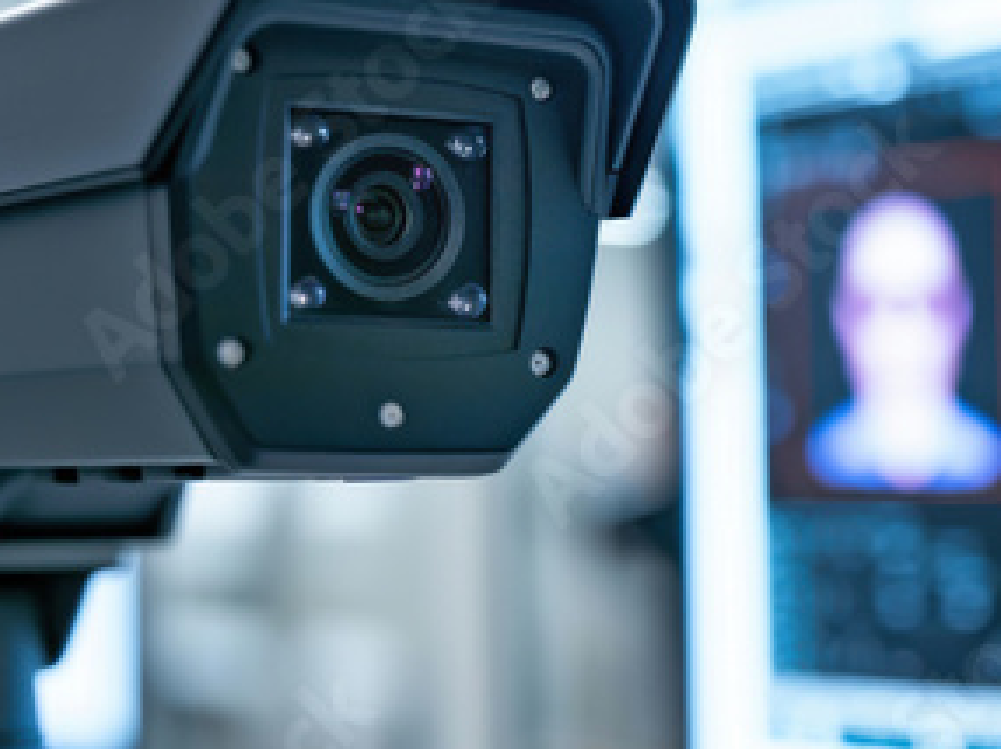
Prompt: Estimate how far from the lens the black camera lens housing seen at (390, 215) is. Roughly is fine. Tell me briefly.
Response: 69 centimeters.

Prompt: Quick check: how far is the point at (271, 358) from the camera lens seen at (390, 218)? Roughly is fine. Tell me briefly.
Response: I'd say 5 centimeters.

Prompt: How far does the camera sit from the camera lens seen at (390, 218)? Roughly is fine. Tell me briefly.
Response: It's roughly 69 centimeters from the lens.

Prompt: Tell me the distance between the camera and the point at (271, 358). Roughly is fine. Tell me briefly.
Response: Close to 67 centimeters.

